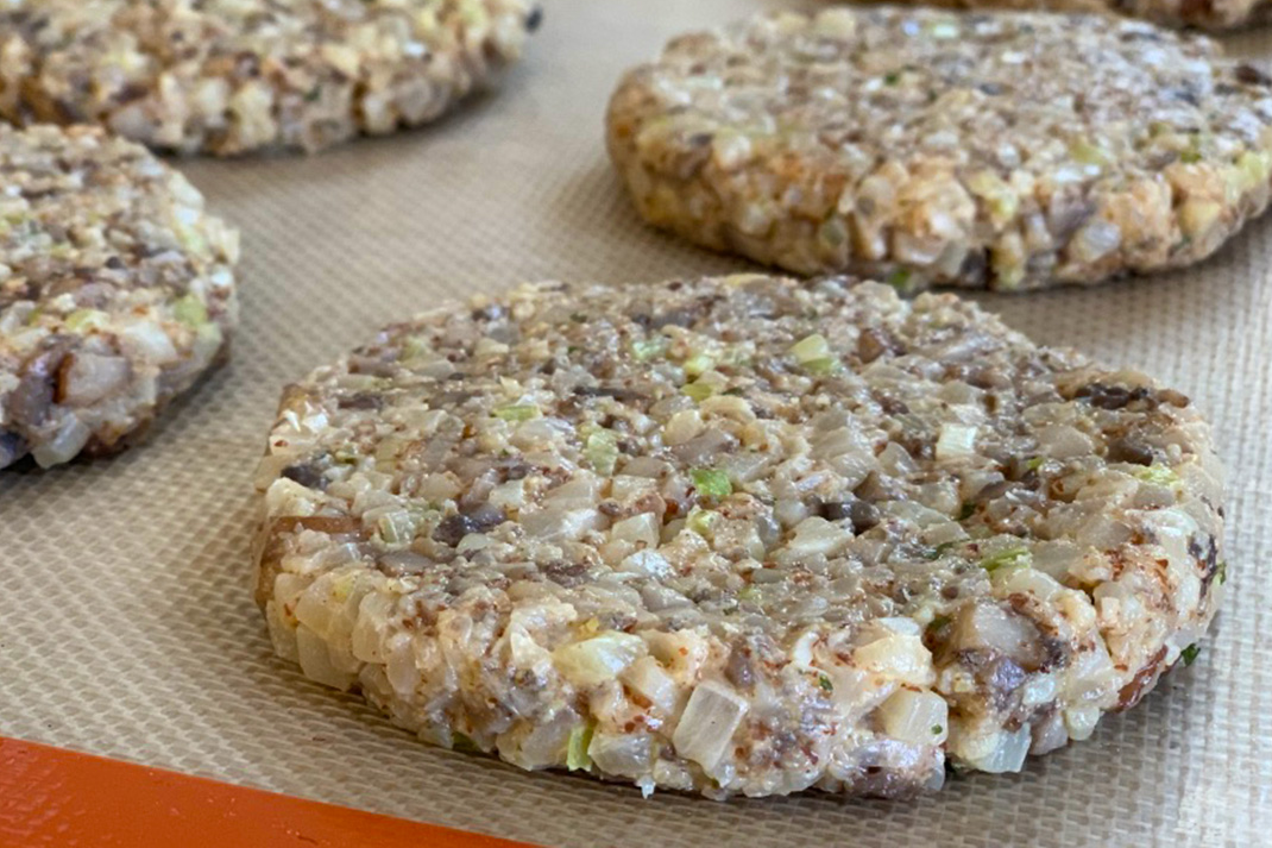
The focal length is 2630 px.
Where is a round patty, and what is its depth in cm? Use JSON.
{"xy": [735, 533], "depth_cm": 26.7}
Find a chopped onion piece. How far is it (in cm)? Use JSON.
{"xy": [709, 724], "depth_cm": 24.7}
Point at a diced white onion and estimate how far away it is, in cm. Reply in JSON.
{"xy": [598, 657], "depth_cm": 24.8}
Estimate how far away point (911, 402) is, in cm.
29.0
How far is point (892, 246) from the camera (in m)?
0.339
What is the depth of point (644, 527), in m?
0.268
